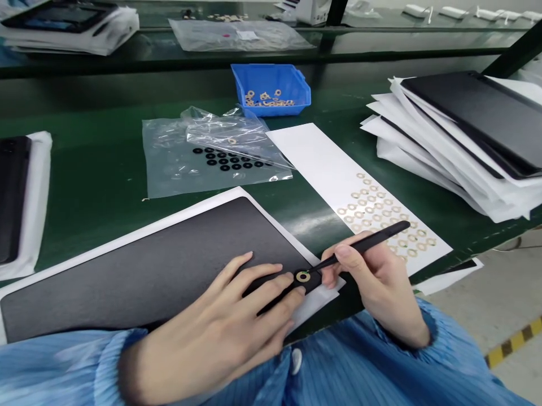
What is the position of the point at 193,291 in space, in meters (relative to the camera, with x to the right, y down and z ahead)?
(-0.072, 0.109, 0.168)

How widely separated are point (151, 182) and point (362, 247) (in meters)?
0.275

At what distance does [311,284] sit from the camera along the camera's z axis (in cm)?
17.4

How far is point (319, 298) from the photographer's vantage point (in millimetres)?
171

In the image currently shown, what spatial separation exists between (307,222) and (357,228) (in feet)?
0.213

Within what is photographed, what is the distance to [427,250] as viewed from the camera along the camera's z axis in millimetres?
213

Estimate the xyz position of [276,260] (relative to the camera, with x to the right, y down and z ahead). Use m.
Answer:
(0.006, 0.080, 0.184)

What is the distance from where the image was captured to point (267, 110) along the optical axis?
329 mm

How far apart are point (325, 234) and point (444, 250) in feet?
0.504

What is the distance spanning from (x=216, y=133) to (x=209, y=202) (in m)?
0.171

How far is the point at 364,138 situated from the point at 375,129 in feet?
0.093

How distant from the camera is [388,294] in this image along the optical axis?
132mm

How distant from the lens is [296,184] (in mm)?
252

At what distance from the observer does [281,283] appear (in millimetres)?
146

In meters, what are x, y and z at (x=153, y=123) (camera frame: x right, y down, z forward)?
(-0.195, -0.175, 0.298)

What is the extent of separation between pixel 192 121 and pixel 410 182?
377 millimetres

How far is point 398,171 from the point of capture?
0.276m

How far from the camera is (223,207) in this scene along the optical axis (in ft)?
0.710
